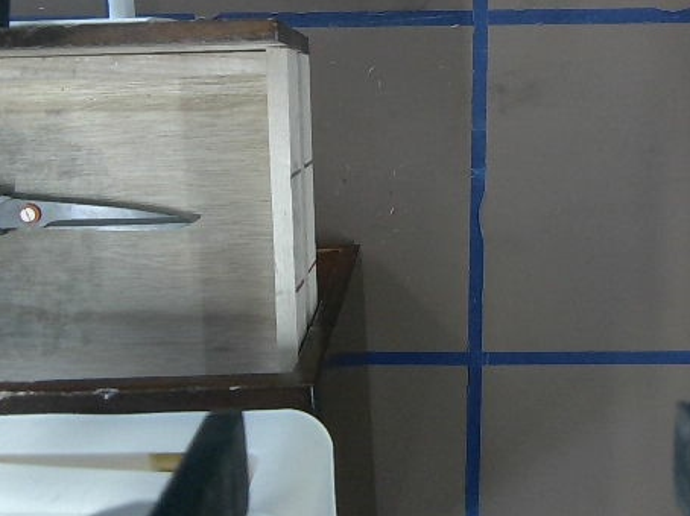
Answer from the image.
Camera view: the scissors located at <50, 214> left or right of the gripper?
left

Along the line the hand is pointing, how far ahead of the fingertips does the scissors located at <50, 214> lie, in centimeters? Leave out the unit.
13.0

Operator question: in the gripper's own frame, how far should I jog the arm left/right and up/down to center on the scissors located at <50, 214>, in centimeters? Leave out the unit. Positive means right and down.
-15.7, -2.6

